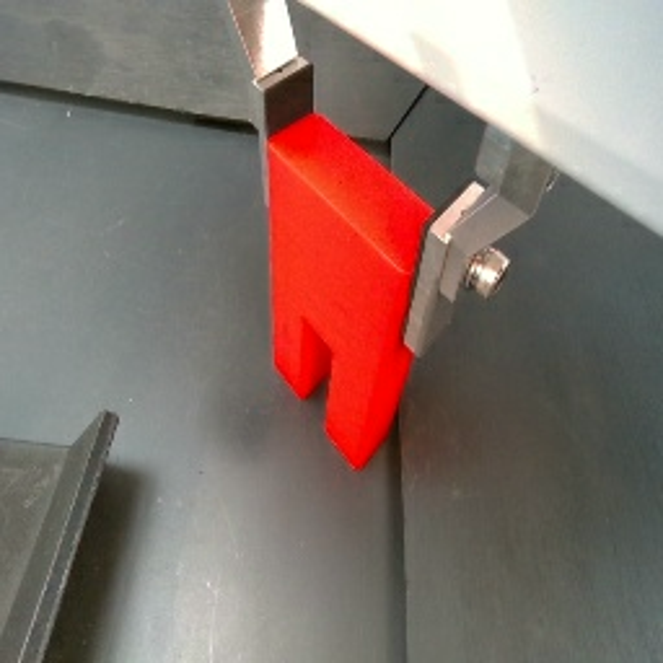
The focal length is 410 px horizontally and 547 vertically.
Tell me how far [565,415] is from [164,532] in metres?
0.163

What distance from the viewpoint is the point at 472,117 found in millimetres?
248

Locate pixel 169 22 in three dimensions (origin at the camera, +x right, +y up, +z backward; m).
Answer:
(-0.112, 0.171, -0.293)

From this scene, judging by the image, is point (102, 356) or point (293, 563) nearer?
point (293, 563)

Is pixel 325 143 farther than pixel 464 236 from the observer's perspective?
Yes

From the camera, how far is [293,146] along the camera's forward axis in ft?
0.471

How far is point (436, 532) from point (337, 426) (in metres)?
0.055

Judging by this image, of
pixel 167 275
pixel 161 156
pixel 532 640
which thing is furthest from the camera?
pixel 161 156

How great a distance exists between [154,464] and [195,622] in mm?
56

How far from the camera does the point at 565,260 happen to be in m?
0.168

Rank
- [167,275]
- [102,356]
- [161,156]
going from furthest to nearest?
[161,156]
[167,275]
[102,356]

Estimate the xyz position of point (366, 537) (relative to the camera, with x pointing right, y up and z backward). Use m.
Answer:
(0.019, -0.067, -0.178)

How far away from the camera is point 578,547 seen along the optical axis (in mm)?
127

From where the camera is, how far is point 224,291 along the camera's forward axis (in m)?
0.236

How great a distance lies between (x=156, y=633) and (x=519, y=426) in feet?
0.499

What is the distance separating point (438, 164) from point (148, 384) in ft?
0.635

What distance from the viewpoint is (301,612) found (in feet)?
0.533

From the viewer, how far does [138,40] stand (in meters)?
0.296

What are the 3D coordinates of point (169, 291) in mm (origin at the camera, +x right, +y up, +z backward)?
(-89, 19, -233)

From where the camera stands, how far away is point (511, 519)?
14.3 centimetres

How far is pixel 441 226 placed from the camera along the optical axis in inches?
4.18

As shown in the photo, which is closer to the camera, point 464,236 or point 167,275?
point 464,236

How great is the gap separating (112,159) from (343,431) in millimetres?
223
